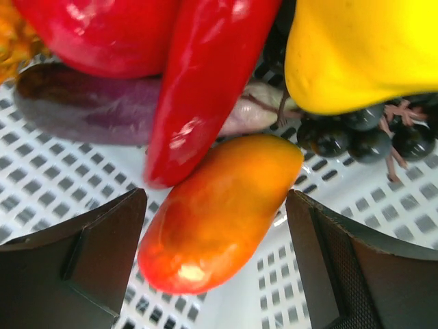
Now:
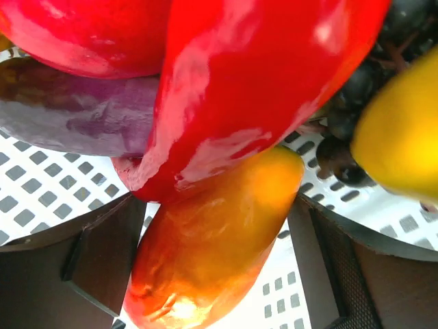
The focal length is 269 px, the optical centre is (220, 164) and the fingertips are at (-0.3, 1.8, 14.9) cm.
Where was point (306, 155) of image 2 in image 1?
[291, 139]
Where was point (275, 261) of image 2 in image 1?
[269, 240]
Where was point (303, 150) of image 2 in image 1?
[288, 135]
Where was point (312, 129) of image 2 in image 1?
[292, 116]
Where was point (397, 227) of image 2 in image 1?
[369, 198]
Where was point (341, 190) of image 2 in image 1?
[322, 171]
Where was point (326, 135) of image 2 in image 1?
[305, 120]
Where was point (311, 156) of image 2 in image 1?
[295, 140]
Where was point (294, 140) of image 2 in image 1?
[279, 128]
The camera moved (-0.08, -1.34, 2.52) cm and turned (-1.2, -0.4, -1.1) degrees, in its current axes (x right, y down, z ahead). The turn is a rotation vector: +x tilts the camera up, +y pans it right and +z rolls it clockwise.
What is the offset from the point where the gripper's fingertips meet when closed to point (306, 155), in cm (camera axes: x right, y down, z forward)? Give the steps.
Same point in image 1: (291, 139)
Lens distortion: small
Without the rotation = (291, 139) rotated by (1.2, 0.4, 1.1) degrees = (294, 135)
Parallax in y = 135 - 155 = -20 px
Pixels from centre = 135 - 164 = -29 px
Depth = (focal length * move down - pixels from centre * move ahead) / parallax = (269 * (-1.34) - (-29) * 2.52) / (-20) = (-360.46 - (-73.08)) / (-20) = -287.38 / (-20) = 14.4 cm
Right of the camera = (x - centre x) * depth / focal length = (306 - 220) * 14.4 / 269 = 4.6 cm
Down from the camera = (y - centre y) * depth / focal length = (155 - 164) * 14.4 / 269 = -0.5 cm
Offset = (right, down, depth) - fingertips = (4.6, -0.5, 14.4) - (-0.3, 1.8, 14.9) = (4.9, -2.3, -0.5) cm
Is that point where the fingertips would close? no
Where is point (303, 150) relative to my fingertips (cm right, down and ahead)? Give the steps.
Same point in image 1: (288, 135)
Lens distortion: small
Without the rotation = (288, 135) rotated by (1.2, 0.4, 1.1) degrees = (291, 131)
Parallax in y = 131 - 150 = -19 px
Pixels from centre = 131 - 164 = -33 px
Depth = (focal length * move down - pixels from centre * move ahead) / parallax = (269 * (-1.34) - (-33) * 2.52) / (-19) = (-360.46 - (-83.16)) / (-19) = -277.3 / (-19) = 14.6 cm
Right of the camera = (x - centre x) * depth / focal length = (303 - 220) * 14.6 / 269 = 4.5 cm
Down from the camera = (y - centre y) * depth / focal length = (150 - 164) * 14.6 / 269 = -0.8 cm
Offset = (right, down, depth) - fingertips = (4.5, -0.8, 14.6) - (-0.3, 1.8, 14.9) = (4.8, -2.6, -0.3) cm
Is that point where the fingertips would close? no
